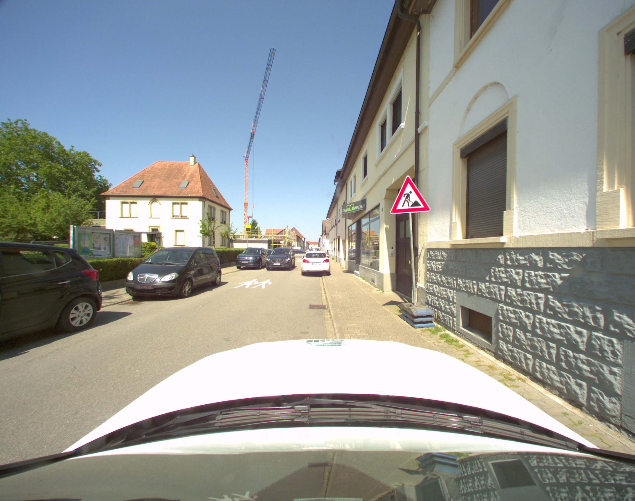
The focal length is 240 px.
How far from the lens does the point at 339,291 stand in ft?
29.1

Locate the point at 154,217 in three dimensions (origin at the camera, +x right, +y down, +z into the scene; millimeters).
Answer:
(-21015, -3985, 29835)

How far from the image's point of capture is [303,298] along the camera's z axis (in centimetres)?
769

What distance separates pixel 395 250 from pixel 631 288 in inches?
261

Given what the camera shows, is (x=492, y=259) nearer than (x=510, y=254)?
No

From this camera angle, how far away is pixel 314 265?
13936 mm

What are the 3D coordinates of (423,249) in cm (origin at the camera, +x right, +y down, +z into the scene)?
(229, 0, 536)

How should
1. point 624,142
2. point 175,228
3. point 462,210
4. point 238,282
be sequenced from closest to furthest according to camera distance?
point 624,142, point 462,210, point 238,282, point 175,228

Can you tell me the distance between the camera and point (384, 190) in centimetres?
826

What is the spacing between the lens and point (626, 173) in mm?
1953

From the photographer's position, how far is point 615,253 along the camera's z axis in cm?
190

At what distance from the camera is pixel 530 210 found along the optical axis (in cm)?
272

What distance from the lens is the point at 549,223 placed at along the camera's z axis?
249 centimetres

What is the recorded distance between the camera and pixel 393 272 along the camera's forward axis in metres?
8.41

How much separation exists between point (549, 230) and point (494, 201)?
3.38 ft

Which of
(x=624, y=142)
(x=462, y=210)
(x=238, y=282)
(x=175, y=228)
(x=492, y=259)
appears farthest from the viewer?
(x=175, y=228)

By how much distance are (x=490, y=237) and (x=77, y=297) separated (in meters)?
6.83

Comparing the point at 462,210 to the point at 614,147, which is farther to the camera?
the point at 462,210

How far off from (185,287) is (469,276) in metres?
7.66

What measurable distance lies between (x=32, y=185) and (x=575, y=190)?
57.1 meters

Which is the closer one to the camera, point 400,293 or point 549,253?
point 549,253

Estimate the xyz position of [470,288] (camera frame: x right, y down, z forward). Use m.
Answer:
(2.28, 0.60, 3.66)

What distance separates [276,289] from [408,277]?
15.8 ft
